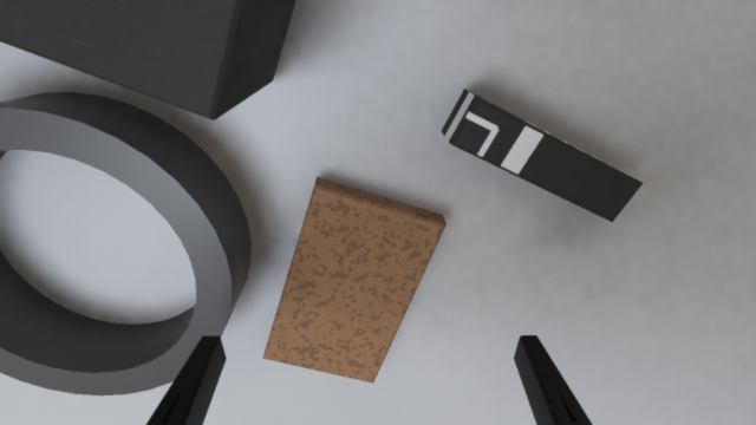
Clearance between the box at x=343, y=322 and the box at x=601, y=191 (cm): 2.5
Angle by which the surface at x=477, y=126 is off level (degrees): 0
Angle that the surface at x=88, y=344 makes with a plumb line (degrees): 0
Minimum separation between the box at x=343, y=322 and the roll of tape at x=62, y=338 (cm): 1.3
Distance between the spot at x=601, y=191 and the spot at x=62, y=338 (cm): 18.5
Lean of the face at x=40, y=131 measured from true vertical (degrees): 90
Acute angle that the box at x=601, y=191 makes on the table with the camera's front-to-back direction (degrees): 60
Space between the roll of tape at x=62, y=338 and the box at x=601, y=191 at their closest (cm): 7.0
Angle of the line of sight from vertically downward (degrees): 25
